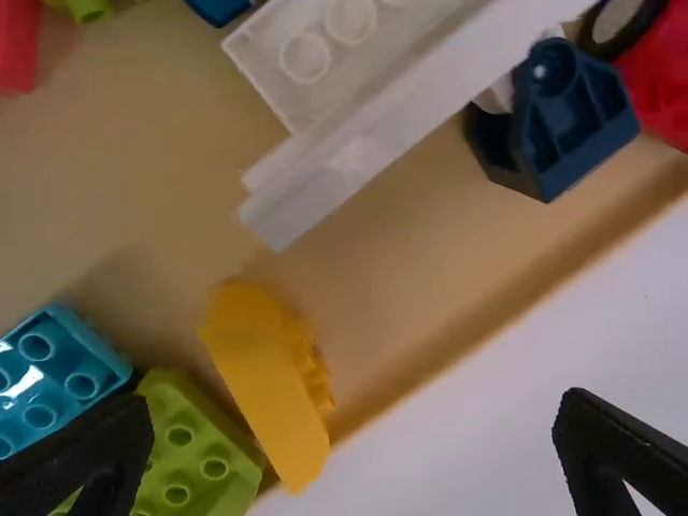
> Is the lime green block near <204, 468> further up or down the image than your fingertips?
down
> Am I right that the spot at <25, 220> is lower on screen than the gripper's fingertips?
nope
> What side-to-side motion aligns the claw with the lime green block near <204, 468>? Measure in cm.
left 5.0 centimetres
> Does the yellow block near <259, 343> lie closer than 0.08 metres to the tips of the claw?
yep
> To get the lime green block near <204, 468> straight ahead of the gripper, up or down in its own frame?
down
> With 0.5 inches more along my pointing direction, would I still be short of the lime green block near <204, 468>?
yep
